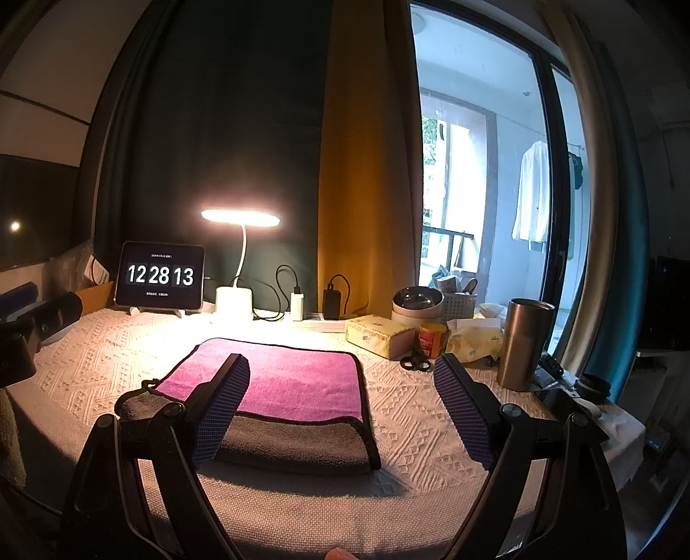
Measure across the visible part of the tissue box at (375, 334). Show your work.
True size ≈ 14.5 cm
Opposite edges: (346, 324), (412, 347)
Size in the image = sqrt((412 - 346)^2 + (347 - 324)^2) = 70 px
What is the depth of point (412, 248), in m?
0.658
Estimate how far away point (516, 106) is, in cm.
178.0
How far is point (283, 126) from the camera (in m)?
0.582
